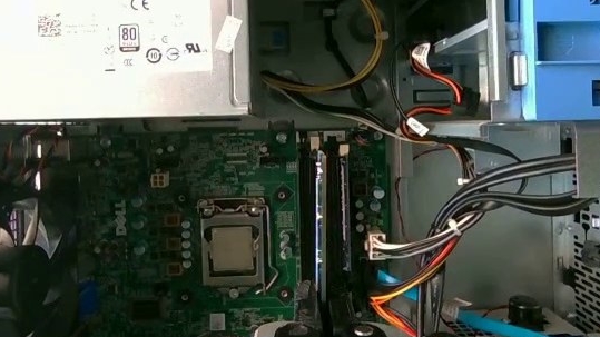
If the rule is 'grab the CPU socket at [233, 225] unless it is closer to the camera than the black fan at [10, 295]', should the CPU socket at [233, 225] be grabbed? Yes.
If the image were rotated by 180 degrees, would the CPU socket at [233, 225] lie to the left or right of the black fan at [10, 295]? Left.
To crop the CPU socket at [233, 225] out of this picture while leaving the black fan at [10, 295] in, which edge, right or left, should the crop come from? Right.
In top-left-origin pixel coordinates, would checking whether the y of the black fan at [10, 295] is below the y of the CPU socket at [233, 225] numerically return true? No.
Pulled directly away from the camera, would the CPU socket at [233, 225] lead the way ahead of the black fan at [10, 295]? Yes.
